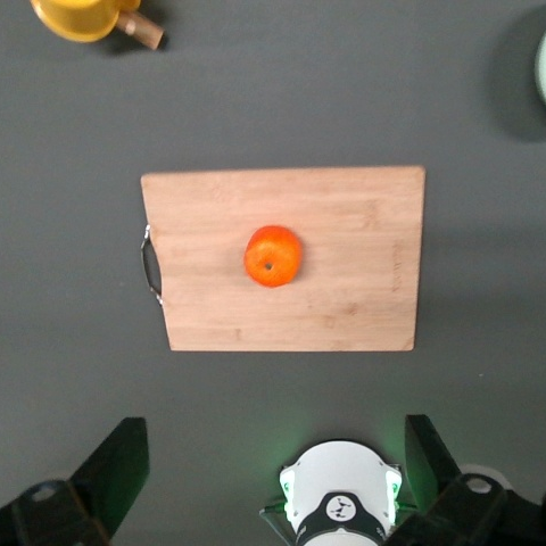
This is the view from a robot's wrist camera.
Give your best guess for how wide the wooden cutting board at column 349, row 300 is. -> ~32.5 centimetres
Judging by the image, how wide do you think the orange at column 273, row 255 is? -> ~6.3 centimetres
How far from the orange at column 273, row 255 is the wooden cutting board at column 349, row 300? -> ~13.0 centimetres
